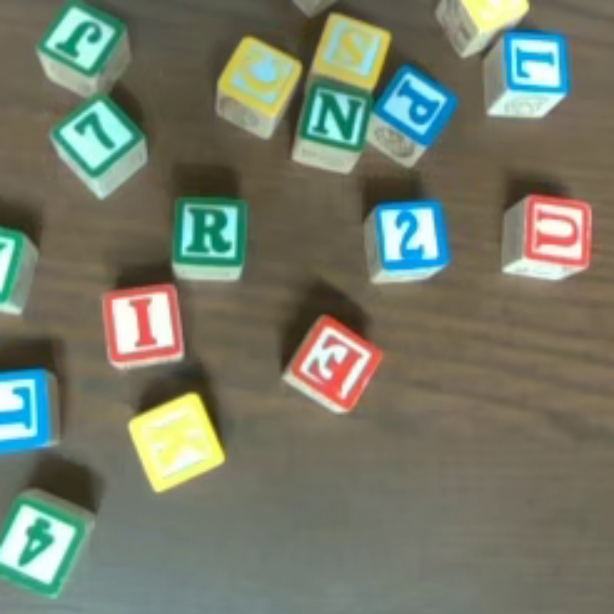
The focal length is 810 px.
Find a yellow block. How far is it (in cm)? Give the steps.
Pixel: (178, 453)
Opposite edges: (159, 405), (191, 478)
Apparent span = √((191 - 159)² + (478 - 405)²) = 80 px
Physical span ≈ 3.1 cm
Depth = focal length · physical span / apparent span = 810 · 3.1 / 80 = 31.4 cm
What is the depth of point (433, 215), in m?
0.354
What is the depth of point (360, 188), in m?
0.385
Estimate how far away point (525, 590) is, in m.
0.350
